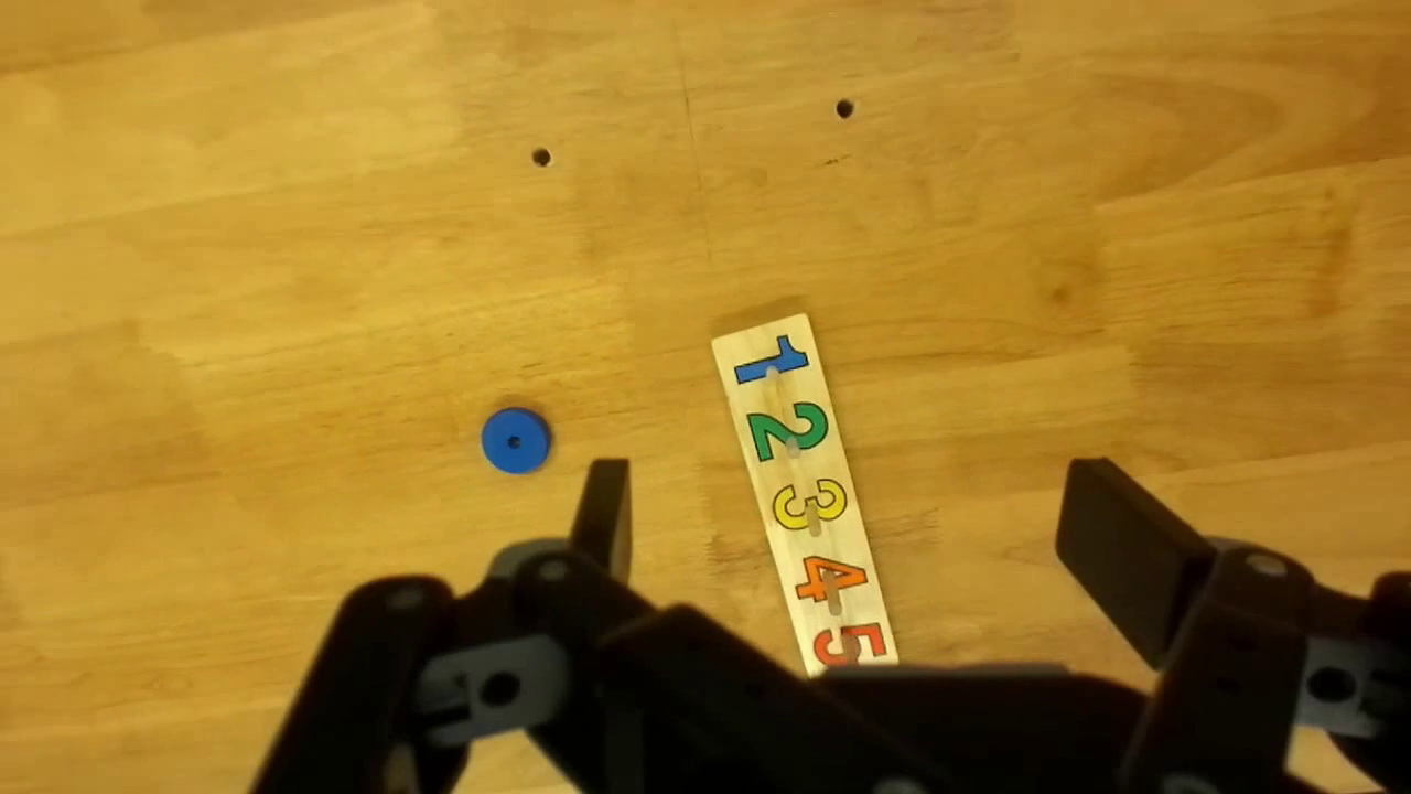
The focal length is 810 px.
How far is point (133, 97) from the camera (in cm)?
42.4
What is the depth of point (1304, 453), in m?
0.432
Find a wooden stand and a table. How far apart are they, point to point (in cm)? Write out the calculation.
Wooden stand: at (807, 473), depth ≈ 44.7 cm
Table: at (332, 330), depth ≈ 44.7 cm
Offset across the image ≈ 27.4 cm
Depth offset = 44.7 − 44.7 = 0.0 cm
Total distance = √(offset across the image² + depth offset²) = √(27.4² + 0.0²) = 27.4 cm
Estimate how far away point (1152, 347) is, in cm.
42.5
